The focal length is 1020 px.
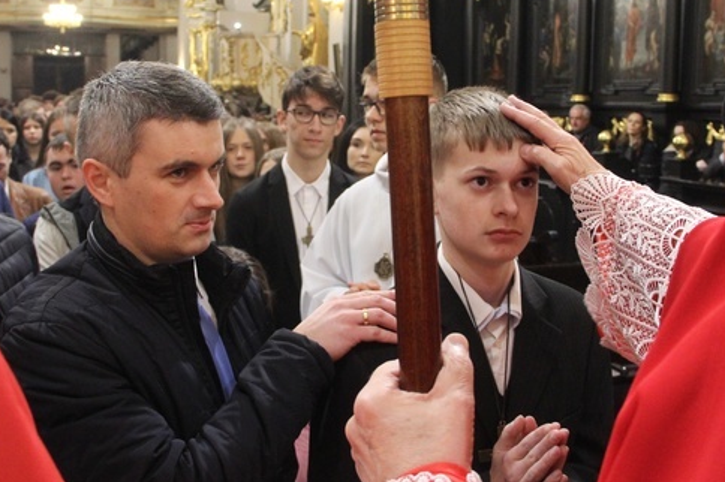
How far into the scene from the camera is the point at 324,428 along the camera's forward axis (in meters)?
2.08

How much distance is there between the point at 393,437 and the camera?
129cm

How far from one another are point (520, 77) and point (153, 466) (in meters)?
12.7

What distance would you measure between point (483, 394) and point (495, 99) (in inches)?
26.6

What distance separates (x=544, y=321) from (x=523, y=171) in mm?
338

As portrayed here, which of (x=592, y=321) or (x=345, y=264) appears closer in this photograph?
(x=592, y=321)

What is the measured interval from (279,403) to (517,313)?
62 cm

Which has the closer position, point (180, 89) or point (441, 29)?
point (180, 89)

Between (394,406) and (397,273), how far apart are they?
6.7 inches

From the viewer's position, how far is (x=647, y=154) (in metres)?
10.4

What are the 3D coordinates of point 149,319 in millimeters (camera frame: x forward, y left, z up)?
(1961, 411, -151)

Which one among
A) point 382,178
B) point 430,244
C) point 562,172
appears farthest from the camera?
point 382,178

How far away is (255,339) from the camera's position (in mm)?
2287

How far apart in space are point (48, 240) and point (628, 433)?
3.22m

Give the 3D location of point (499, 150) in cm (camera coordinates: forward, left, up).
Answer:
(226, -31, 20)

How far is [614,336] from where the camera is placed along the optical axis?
75.3 inches

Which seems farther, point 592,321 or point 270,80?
point 270,80

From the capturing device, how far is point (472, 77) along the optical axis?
612 inches

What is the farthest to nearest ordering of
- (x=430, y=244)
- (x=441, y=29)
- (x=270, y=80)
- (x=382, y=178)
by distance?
1. (x=270, y=80)
2. (x=441, y=29)
3. (x=382, y=178)
4. (x=430, y=244)

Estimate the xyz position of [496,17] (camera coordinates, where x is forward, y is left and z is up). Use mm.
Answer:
(14777, -1964, 3280)

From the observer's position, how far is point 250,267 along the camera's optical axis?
235 cm

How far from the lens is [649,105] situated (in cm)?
1088

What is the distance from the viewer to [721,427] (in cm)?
87
